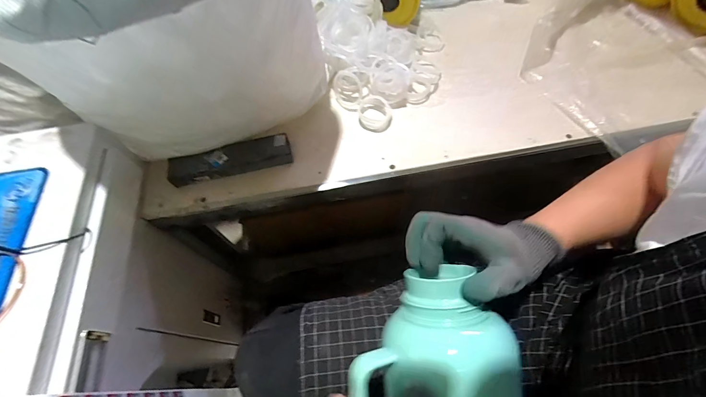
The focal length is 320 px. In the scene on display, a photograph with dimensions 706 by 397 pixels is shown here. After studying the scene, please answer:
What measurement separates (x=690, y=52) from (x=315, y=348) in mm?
977

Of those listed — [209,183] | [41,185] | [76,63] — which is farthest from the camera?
[209,183]

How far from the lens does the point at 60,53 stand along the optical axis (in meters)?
0.301

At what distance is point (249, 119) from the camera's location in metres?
0.480

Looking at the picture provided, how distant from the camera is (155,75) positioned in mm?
335

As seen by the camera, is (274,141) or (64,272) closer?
(64,272)

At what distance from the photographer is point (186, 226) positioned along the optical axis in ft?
1.826

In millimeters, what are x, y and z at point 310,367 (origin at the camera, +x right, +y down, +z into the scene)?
(-48, 191, 357)

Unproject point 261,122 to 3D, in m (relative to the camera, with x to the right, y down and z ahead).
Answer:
(-0.146, -0.121, 0.502)

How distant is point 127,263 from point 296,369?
11.70 inches

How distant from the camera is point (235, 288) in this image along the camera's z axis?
85.9cm

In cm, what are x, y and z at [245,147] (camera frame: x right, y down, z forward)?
(-17.8, -8.5, 52.6)

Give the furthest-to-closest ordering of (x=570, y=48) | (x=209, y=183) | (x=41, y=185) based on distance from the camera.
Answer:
(x=570, y=48) → (x=209, y=183) → (x=41, y=185)

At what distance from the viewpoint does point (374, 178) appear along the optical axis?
0.536 m

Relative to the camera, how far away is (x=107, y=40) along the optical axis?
29.4cm

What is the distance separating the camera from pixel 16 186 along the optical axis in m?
0.403

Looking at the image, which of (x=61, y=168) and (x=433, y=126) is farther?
(x=433, y=126)

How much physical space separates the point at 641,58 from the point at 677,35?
0.378 ft

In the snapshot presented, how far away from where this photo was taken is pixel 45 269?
35.3 centimetres

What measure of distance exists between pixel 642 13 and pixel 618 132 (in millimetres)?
430

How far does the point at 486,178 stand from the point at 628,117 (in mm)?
307

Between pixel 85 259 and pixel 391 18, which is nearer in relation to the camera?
pixel 85 259

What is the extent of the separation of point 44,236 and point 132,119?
16.8 cm
